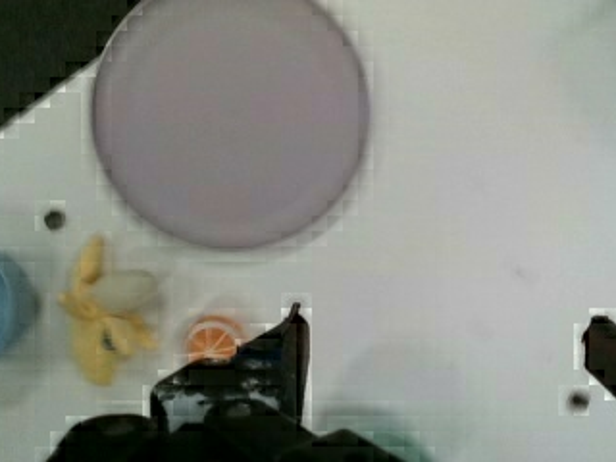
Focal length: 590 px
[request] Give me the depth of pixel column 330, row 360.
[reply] 56.3 cm
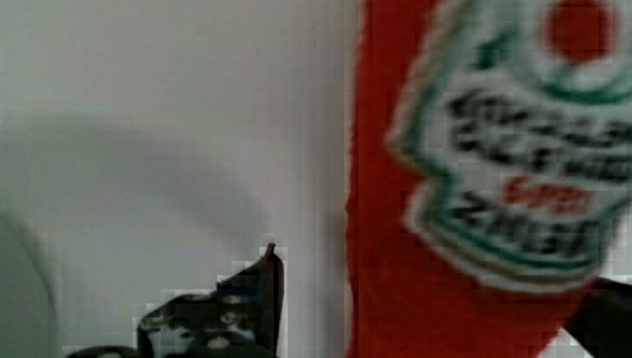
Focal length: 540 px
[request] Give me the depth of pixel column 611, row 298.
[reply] 13.9 cm
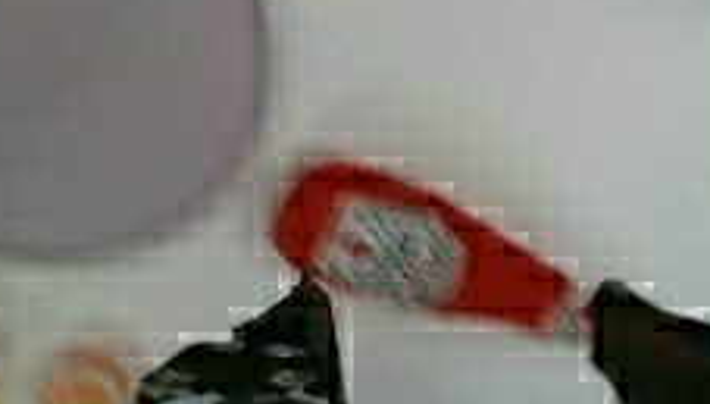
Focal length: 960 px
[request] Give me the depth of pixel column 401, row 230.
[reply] 57.2 cm
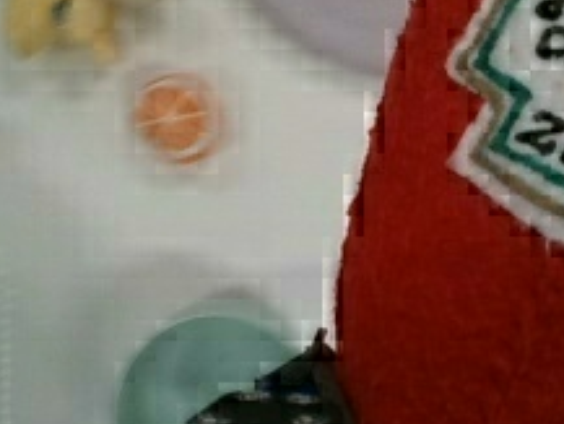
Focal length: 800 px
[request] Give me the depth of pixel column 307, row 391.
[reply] 13.5 cm
